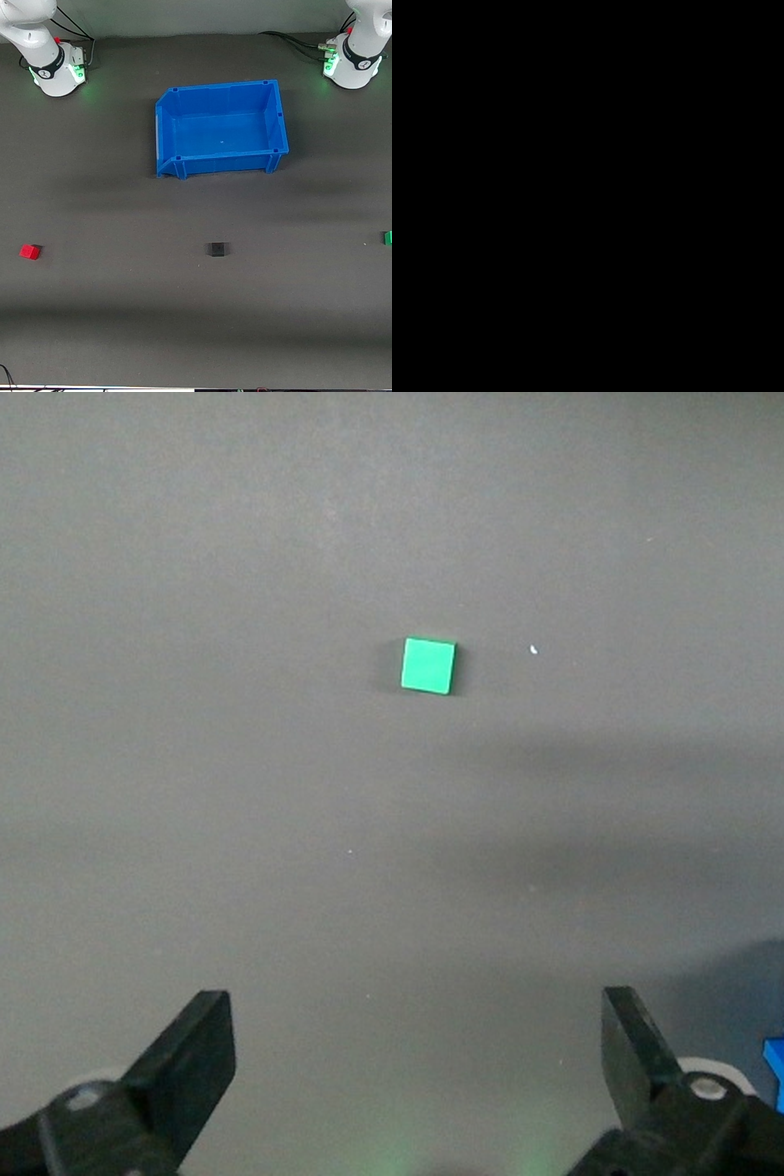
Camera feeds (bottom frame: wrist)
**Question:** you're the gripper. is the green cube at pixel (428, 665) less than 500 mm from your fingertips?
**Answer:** Yes.

